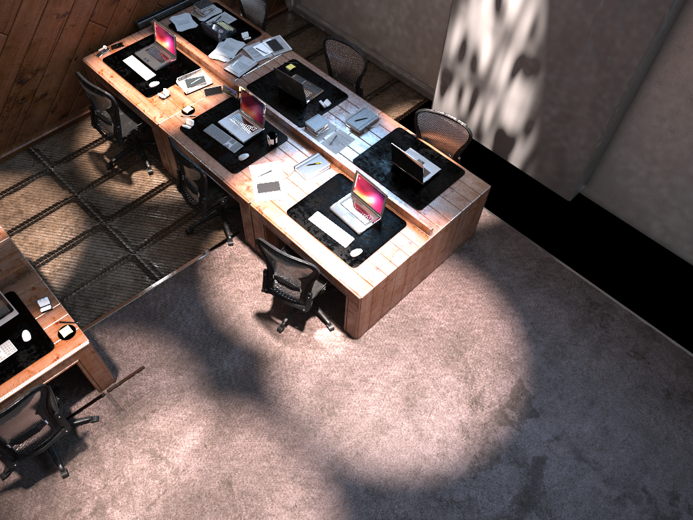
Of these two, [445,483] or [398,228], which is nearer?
[445,483]

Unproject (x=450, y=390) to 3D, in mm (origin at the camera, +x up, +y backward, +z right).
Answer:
(-1119, -5153, 892)

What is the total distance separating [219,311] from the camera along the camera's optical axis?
5510 mm

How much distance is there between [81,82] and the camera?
18.8 ft

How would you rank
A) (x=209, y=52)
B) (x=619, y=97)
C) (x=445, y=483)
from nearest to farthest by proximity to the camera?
(x=445, y=483) → (x=619, y=97) → (x=209, y=52)

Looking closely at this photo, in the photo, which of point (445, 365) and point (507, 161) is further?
point (507, 161)

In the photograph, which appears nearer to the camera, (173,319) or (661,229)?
(173,319)

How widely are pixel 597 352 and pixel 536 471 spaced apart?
129 cm

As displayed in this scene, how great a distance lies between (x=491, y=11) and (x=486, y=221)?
6.65ft

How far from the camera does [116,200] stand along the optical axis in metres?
6.22

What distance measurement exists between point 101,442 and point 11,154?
139 inches

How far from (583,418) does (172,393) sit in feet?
11.4

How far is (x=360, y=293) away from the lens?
15.8 ft

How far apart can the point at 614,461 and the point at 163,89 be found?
536cm

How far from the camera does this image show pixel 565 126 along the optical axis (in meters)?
5.74

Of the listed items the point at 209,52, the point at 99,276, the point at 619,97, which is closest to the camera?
the point at 619,97

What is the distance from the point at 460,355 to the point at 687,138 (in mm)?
2765

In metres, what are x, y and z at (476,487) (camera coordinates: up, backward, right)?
(-1.78, -4.70, 1.02)

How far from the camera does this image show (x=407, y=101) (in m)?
7.26

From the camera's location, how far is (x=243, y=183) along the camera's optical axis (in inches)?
214

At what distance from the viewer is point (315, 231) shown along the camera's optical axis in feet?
16.9

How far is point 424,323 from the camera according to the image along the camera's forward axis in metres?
5.51

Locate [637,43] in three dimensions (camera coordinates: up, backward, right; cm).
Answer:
(172, -478, 232)
